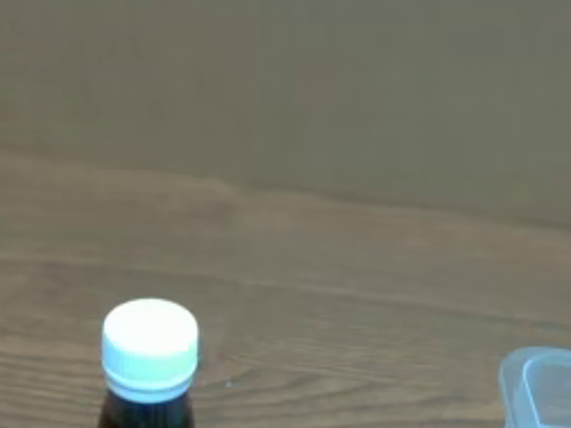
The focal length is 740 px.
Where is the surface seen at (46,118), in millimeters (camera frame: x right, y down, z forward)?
(-193, -76, 608)

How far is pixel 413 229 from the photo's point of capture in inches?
22.87

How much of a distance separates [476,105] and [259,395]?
1.050 feet

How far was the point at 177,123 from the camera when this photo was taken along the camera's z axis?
604 mm

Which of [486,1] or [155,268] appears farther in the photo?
[486,1]

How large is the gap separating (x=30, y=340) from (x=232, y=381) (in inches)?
4.37

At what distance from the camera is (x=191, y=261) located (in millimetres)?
492

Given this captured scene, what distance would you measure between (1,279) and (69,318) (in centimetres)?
6.0

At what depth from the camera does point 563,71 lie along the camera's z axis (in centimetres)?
57.1

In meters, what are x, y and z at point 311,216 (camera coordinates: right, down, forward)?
(0.021, 0.003, 0.583)

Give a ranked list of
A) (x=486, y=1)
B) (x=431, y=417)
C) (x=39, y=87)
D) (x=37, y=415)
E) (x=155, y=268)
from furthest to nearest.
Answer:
(x=39, y=87) > (x=486, y=1) > (x=155, y=268) > (x=431, y=417) > (x=37, y=415)

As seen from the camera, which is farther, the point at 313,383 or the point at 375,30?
the point at 375,30

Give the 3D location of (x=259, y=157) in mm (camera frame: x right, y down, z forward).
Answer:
(-21, -45, 613)

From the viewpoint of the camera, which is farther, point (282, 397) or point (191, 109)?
point (191, 109)

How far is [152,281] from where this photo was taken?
0.465m

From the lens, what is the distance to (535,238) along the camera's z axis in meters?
0.597

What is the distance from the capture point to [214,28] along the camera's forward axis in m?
0.572

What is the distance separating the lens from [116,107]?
0.602 metres

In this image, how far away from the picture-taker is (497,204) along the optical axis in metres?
0.619

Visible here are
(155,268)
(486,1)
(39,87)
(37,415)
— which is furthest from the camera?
(39,87)

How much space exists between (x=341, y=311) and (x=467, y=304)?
9.2cm

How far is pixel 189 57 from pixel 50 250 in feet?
0.625

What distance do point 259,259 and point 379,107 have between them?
169 millimetres
